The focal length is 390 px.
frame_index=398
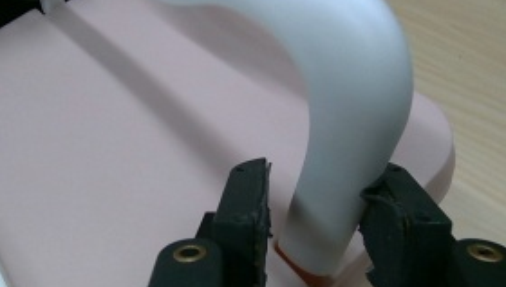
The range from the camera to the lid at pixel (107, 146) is 17 centimetres.
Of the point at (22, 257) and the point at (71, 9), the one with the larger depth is the point at (71, 9).
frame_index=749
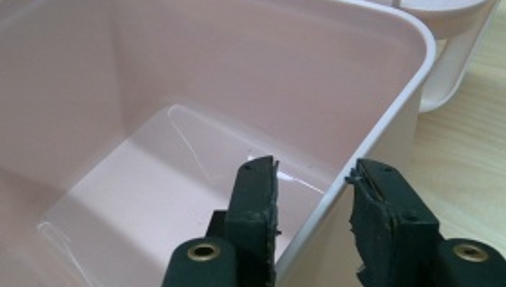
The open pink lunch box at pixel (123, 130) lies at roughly 31 centimetres from the camera.
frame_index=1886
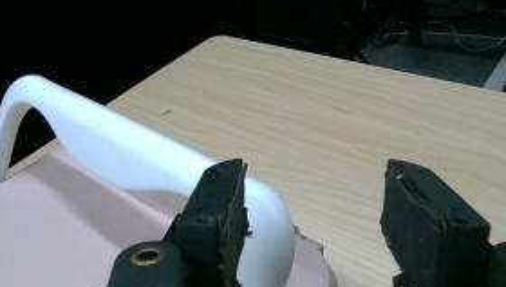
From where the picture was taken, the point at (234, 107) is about 54 centimetres away.
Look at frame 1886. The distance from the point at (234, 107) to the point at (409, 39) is 157 centimetres.
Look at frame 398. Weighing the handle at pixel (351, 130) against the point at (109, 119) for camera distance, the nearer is the handle at pixel (351, 130).
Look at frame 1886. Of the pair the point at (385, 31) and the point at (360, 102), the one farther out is the point at (385, 31).
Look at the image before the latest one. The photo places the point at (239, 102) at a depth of 27 centimetres.
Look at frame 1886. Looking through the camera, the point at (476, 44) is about 170 centimetres away.
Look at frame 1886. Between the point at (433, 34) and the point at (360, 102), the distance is 159 centimetres.
